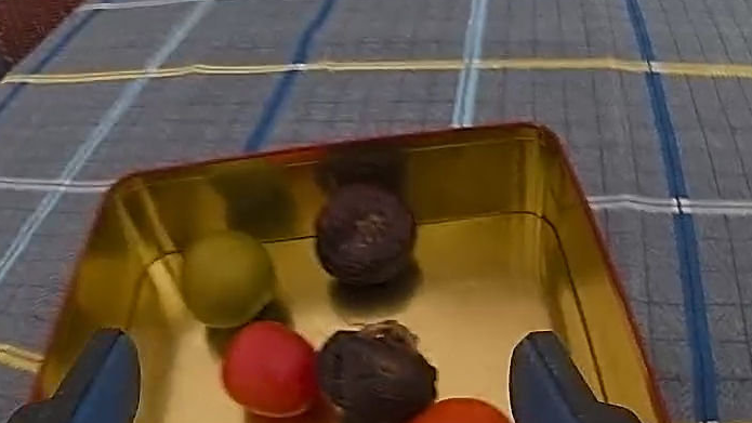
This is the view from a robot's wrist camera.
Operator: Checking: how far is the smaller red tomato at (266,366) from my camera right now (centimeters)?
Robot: 20.8 centimetres
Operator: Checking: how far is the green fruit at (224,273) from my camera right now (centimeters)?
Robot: 23.8 centimetres
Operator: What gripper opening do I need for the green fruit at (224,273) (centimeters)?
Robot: 3.5 centimetres
